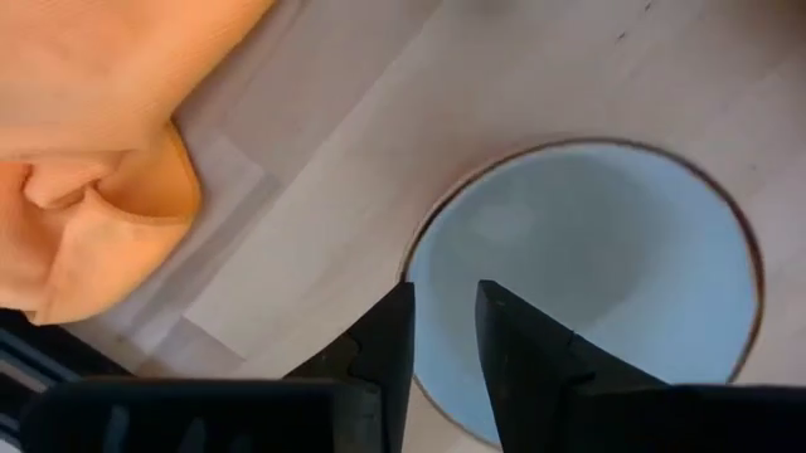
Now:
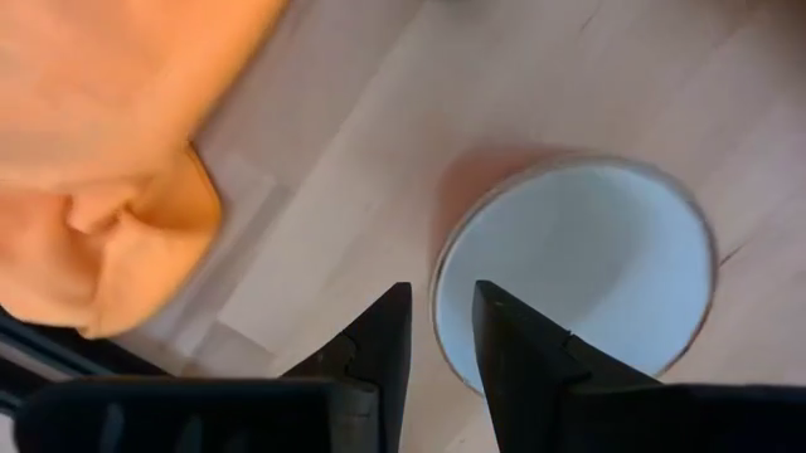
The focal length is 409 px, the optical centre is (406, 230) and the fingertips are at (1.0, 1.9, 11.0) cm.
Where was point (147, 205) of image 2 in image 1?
[118, 184]
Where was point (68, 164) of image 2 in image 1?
[32, 130]
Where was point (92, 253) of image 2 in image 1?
[49, 231]
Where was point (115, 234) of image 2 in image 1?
[78, 213]
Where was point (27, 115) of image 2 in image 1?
out of view
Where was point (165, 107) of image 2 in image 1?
[147, 77]
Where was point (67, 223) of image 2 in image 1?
[24, 195]
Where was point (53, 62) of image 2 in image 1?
out of view
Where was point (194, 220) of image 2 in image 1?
[169, 206]
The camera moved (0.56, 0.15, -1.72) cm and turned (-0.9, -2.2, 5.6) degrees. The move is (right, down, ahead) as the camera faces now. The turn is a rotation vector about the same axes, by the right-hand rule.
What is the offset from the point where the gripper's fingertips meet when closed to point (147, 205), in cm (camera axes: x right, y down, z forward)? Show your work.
Same point in image 1: (118, 184)
Lens distortion: small
Without the rotation = (118, 184) rotated by (0.9, 2.2, -5.6) degrees = (137, 206)
Shift in x = 137 - 147 = -10 px
Pixels from centre = 137 - 406 = -269 px
Depth = (focal length · move right - pixels from centre · move ahead) / shift = (409 · 0.56 - (-269) · (-1.72)) / (-10) = (229.04 - 462.68) / (-10) = -233.64 / (-10) = 23.4 cm
Right of the camera ≈ -15.0 cm
Down from the camera ≈ -1.5 cm
Offset = (right, down, depth) - fingertips = (-15.0, -1.5, 23.4) - (1.0, 1.9, 11.0) = (-16.0, -3.4, 12.4) cm
Would the fingertips close on that exact spot? no
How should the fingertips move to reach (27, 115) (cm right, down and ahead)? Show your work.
Same point in image 1: out of view, so can't triangulate
Estimated depth ≈ 20.1 cm
Right of the camera ≈ -18.9 cm
Down from the camera ≈ -5.8 cm
Offset = (right, down, depth) - fingertips = (-18.9, -5.8, 20.1) - (1.0, 1.9, 11.0) = (-19.9, -7.7, 9.1) cm
Would the fingertips close on that exact spot? no
